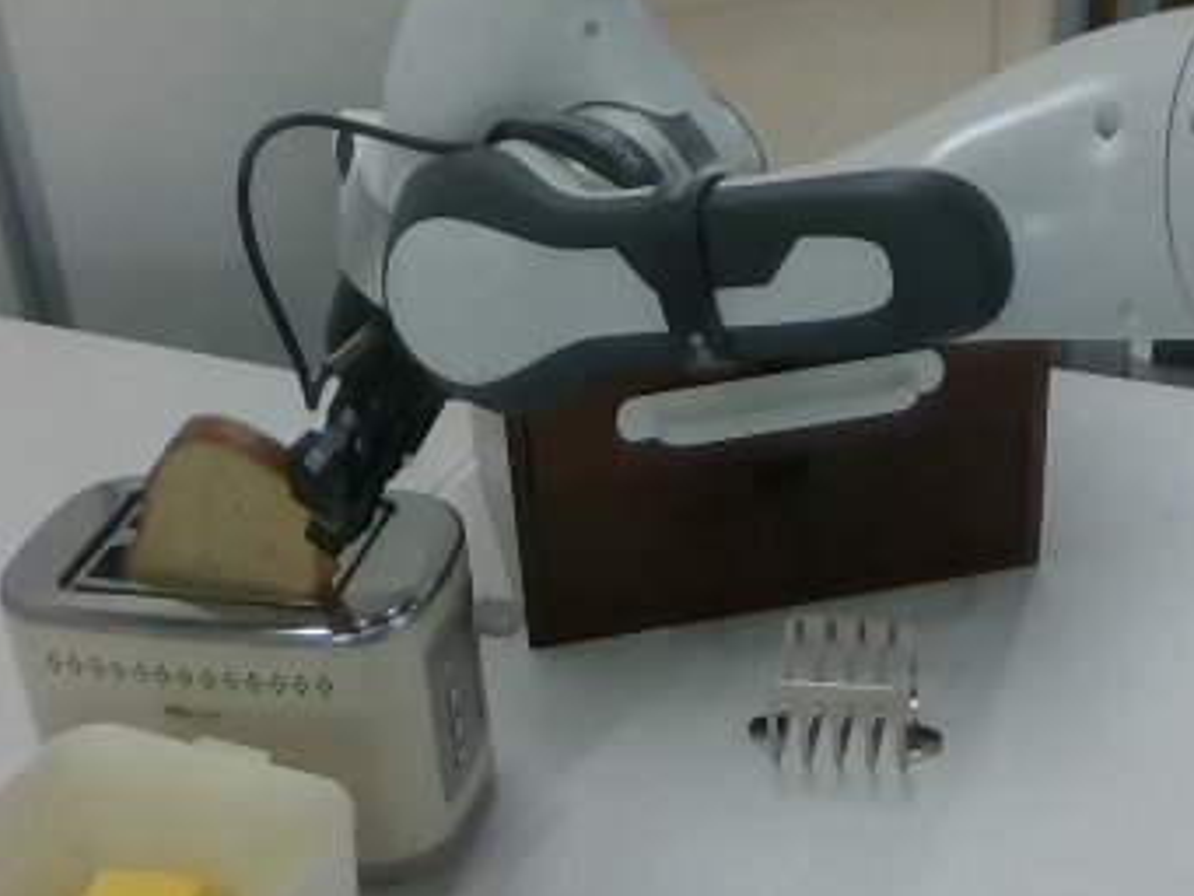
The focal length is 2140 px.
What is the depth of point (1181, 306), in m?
0.697
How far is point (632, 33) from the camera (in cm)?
85.0
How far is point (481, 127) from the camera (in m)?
0.873
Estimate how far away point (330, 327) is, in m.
0.998
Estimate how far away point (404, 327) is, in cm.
81.8
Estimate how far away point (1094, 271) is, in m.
0.699
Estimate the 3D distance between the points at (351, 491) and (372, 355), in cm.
9.8
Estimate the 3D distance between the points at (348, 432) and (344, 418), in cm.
0.7
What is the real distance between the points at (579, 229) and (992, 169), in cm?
15.1
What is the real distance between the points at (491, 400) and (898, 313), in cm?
17.8
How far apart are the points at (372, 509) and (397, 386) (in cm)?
13.2
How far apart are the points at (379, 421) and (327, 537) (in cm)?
9.0
